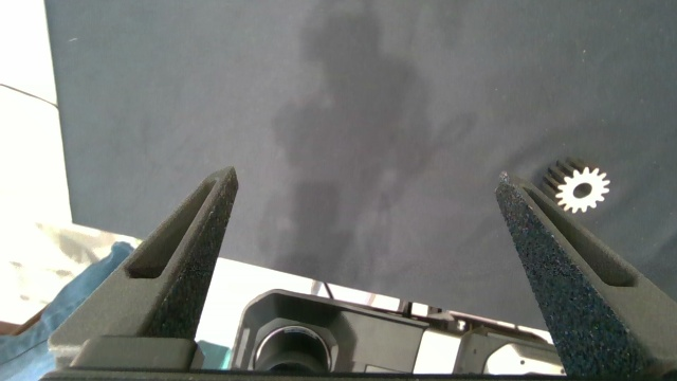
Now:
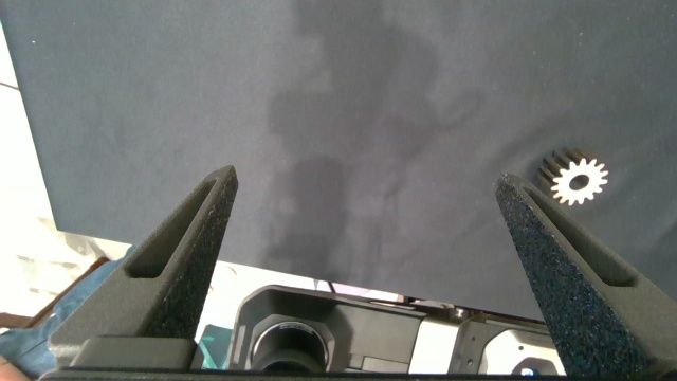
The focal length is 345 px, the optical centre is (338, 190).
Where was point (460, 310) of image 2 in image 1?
[462, 322]
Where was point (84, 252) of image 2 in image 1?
[79, 260]
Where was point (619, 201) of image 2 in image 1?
[620, 211]
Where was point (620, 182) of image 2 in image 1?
[621, 192]
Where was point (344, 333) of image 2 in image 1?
[347, 341]
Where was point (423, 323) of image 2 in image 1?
[426, 333]
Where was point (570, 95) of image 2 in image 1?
[574, 108]
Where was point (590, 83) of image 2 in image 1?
[592, 97]
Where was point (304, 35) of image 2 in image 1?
[327, 43]
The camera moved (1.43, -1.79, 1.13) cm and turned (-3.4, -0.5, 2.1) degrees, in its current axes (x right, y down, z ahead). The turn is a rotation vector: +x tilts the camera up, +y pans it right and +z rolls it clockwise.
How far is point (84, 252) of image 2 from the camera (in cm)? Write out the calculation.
In image 1: (79, 260)
Lens distortion: small
With the camera's turn undone = (79, 260) rotated by (3.4, 0.5, -2.1) degrees = (89, 248)
Disparity in x = 89 − 84 = 5 px, too small to triangulate
Depth ≈ 138.3 cm
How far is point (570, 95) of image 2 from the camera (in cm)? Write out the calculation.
In image 1: (574, 108)
Lens distortion: small
With the camera's turn undone = (574, 108) rotated by (3.4, 0.5, -2.1) degrees = (579, 77)
Disparity in y = 77 − 95 = -18 px
Pixels from centre = 77 − 190 = -113 px
Depth = (focal length × move down − pixels from centre × move ahead) / disparity = (345 × (-1.79) − (-113) × 1.13) / (-18) = (-617.55 − (-127.69)) / (-18) = -489.86 / (-18) = 27.2 cm
